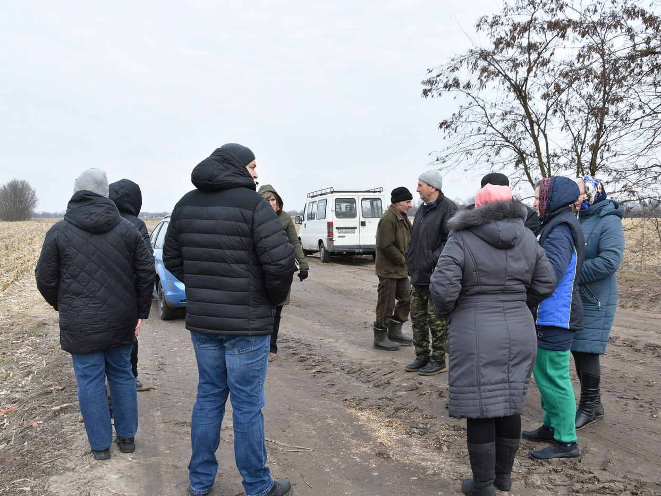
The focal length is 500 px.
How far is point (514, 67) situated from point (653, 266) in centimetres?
716

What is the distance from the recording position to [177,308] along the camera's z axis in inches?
341

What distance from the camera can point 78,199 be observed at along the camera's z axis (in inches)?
138

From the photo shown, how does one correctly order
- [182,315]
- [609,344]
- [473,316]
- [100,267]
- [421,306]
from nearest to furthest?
1. [473,316]
2. [100,267]
3. [421,306]
4. [609,344]
5. [182,315]

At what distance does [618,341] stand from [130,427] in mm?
6116

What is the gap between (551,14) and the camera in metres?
11.1

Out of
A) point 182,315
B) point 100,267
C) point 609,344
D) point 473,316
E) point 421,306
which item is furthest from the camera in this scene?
point 182,315

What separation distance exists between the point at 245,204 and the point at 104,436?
2047mm

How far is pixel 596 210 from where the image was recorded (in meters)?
3.89

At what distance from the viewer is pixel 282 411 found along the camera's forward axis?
4.56m

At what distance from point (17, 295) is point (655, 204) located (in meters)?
13.7

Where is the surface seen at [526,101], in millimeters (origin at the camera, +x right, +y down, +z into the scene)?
(4677, -3502, 11892)

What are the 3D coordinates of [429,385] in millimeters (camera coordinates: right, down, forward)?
(1012, 1406, 5089)

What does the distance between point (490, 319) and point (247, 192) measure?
159 cm

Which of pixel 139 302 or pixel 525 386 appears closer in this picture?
pixel 525 386

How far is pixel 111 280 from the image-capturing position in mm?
3501

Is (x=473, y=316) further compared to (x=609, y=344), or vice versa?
(x=609, y=344)

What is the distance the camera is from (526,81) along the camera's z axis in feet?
38.5

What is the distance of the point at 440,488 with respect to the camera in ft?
10.5

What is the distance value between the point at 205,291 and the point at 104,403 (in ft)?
4.53

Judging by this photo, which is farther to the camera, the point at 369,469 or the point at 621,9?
the point at 621,9

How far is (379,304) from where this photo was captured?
253 inches

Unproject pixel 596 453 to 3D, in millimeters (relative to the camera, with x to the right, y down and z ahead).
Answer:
(1909, 1472, 3571)
